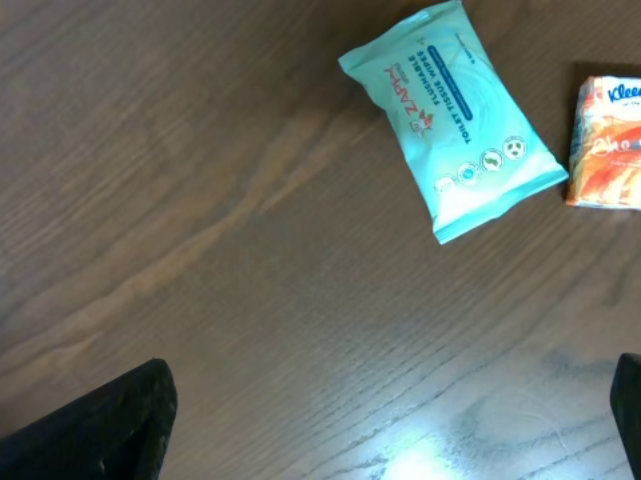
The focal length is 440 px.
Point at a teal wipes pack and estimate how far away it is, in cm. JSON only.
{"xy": [480, 160], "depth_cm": 25.1}
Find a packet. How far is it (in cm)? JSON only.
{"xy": [632, 108], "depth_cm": 23.9}
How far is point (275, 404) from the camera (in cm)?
28.6
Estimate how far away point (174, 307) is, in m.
0.294
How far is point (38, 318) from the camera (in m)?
0.303
